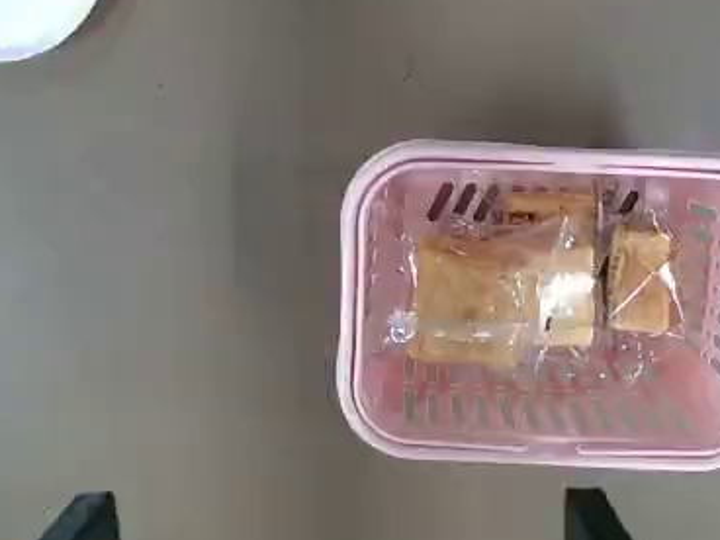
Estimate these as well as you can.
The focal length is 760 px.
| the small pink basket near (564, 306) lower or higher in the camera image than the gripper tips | higher |
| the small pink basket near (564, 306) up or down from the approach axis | down |
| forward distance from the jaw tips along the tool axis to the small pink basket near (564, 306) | 13.6 inches |
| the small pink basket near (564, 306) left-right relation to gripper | right |
